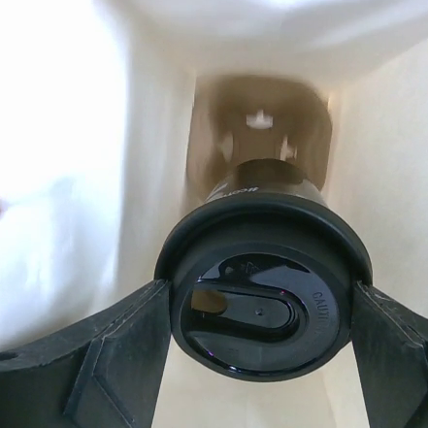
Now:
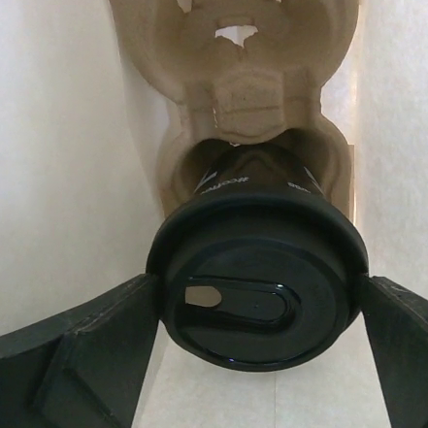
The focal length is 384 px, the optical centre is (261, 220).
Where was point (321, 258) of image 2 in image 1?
moved
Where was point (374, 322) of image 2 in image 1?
on the gripper
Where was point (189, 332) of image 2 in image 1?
moved
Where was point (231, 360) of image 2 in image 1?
moved
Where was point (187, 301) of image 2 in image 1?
moved
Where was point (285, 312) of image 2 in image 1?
moved
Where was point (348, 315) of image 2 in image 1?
moved
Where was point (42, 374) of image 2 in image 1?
on the gripper
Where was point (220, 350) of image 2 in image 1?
moved
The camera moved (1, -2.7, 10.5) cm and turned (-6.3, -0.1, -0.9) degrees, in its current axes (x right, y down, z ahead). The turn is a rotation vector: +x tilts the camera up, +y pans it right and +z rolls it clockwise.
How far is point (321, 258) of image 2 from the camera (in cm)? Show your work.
Match in image 1: it moved, so can't triangulate
Depth by eye ≈ 12.3 cm
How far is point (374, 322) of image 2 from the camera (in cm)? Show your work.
Match in image 1: it moves with the camera, so can't triangulate
Depth by eye ≈ 14.0 cm
